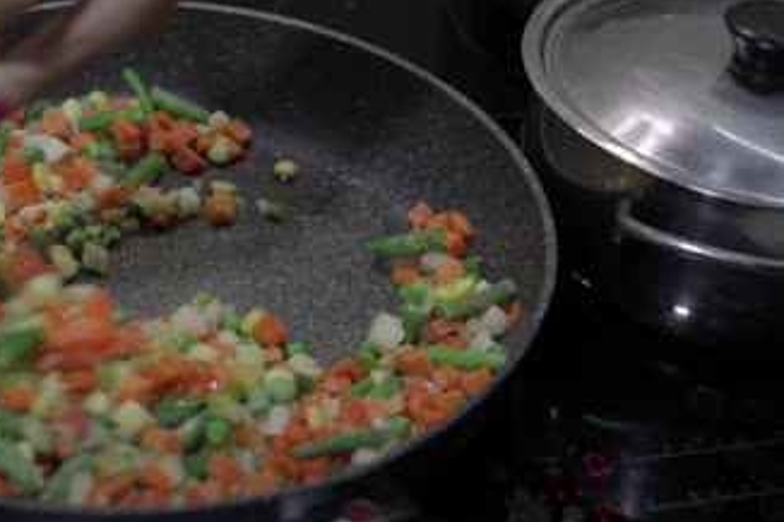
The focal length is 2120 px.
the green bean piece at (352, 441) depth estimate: 25.8 inches
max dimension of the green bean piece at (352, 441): 1.5 inches
